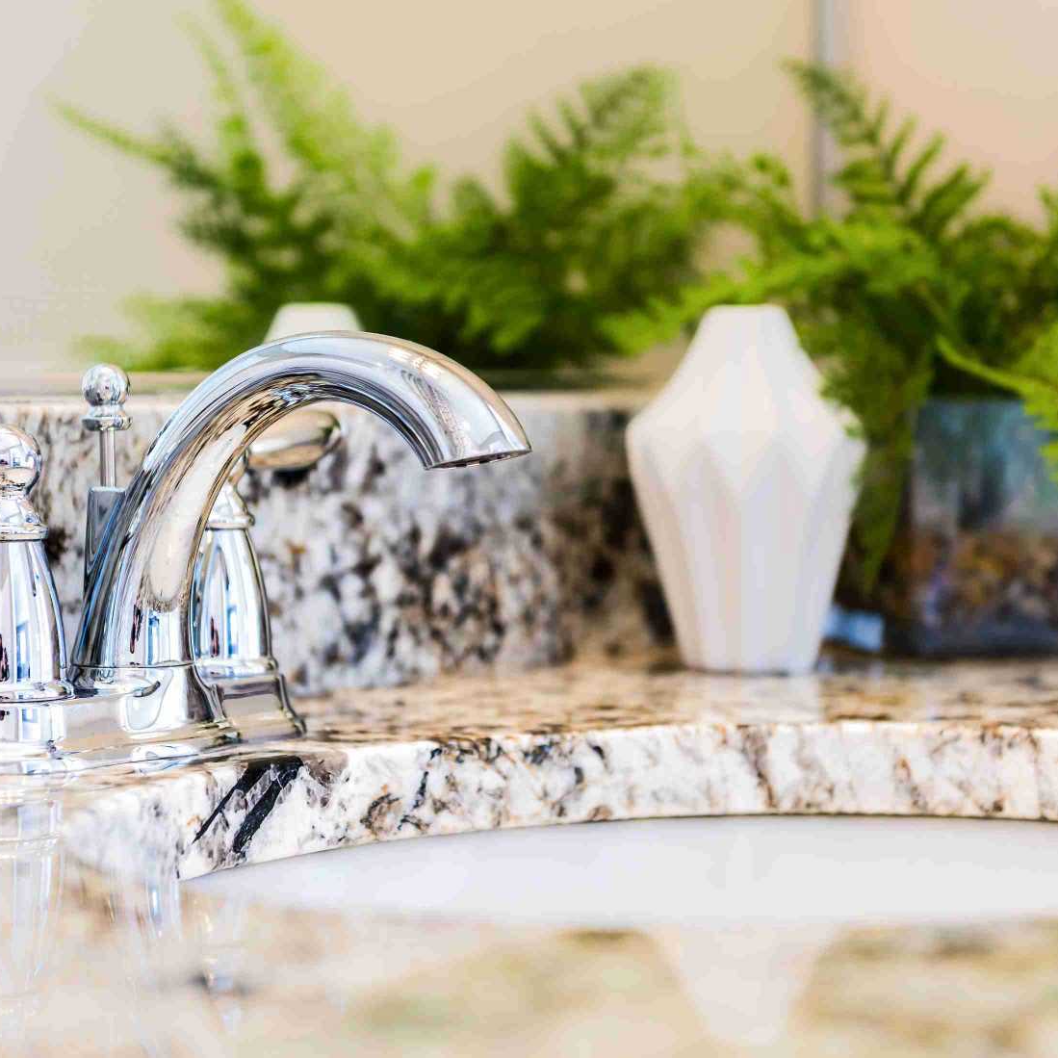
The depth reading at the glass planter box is 43.6 in.
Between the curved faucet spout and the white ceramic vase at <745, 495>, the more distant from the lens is the white ceramic vase.
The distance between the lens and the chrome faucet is 34.7 in.
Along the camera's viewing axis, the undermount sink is 37.4 in out.
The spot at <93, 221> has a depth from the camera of 40.3 in.
